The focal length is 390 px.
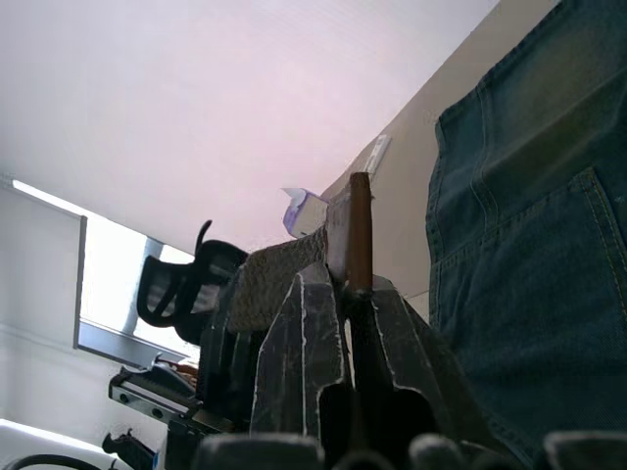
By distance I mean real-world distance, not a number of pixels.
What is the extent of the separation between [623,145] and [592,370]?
0.137m

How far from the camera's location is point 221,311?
0.520 ft

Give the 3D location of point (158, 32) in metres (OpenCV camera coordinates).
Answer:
(-0.347, -0.465, 0.863)

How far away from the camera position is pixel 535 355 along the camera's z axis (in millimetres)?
221

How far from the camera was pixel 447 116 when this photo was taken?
47.3 centimetres

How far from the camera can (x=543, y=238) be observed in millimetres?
257

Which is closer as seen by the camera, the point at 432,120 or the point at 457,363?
the point at 457,363

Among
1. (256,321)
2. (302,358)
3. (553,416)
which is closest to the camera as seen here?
(302,358)

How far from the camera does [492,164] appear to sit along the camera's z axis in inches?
13.72

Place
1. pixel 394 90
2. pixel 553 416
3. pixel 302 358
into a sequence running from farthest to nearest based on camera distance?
1. pixel 394 90
2. pixel 553 416
3. pixel 302 358

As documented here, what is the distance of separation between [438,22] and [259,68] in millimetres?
400

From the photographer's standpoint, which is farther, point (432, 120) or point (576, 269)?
point (432, 120)

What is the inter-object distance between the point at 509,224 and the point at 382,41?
0.587 meters

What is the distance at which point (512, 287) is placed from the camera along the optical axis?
263 millimetres

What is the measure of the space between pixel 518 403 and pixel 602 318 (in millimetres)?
64

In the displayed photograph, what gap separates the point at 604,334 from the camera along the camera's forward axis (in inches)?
7.48

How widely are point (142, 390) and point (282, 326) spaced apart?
12.6cm

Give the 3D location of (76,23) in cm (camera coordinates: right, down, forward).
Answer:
(-54.2, -49.6, 88.1)

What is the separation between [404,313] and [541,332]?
197 mm

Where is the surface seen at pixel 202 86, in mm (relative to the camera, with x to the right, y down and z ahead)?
(-271, -375, 952)

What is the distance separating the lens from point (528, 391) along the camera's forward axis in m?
0.214

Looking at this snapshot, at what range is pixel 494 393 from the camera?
0.235m
